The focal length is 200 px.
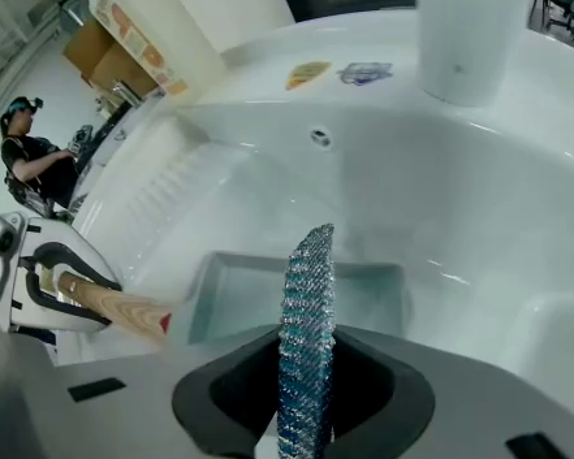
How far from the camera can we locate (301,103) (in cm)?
13.3

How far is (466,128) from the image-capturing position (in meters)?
0.068

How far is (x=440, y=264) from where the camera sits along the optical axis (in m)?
0.154

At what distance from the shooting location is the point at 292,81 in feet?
0.489

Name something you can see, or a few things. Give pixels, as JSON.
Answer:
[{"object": "blue mesh scrubber", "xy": [307, 332]}]

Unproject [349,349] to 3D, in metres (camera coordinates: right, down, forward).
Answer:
(0.023, 0.045, 0.064)

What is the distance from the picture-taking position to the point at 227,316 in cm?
19.7

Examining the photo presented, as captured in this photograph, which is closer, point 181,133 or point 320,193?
point 320,193

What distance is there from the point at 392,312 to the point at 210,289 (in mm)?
186

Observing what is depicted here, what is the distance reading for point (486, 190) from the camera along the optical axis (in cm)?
8.0

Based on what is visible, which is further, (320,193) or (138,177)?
(138,177)

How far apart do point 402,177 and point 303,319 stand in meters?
0.118

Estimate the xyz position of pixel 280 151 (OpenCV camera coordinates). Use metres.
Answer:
(-0.008, -0.084, 0.203)

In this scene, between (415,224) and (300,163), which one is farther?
(300,163)

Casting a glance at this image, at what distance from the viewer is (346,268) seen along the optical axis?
19.2 centimetres

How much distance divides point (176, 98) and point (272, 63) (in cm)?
16.4

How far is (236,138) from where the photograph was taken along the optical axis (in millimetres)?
236

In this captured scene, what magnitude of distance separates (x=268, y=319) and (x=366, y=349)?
6.00 inches
